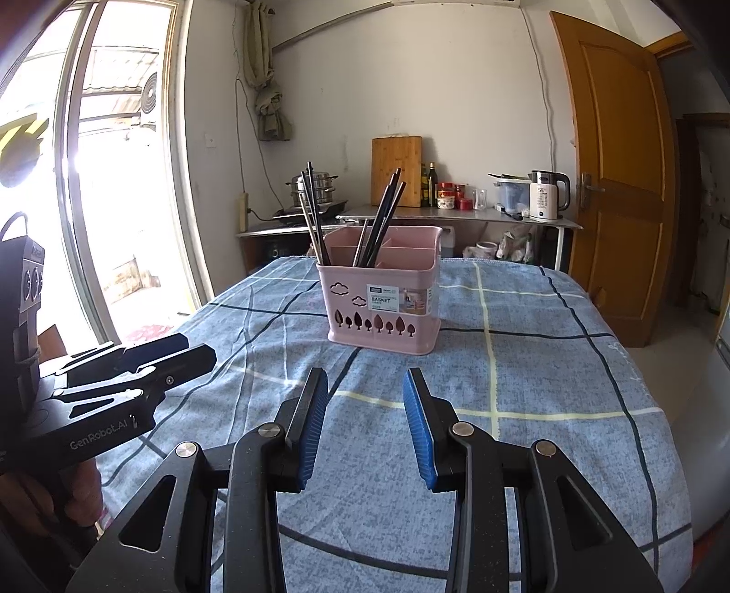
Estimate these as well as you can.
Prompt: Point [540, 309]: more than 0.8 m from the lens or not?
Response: no

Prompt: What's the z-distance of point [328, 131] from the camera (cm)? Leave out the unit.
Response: 154.9

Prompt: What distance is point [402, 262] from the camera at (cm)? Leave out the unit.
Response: 34.4

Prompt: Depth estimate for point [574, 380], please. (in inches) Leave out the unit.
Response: 9.5

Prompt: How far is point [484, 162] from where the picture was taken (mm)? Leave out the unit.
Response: 1363

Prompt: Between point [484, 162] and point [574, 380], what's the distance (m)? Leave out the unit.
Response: 1.519

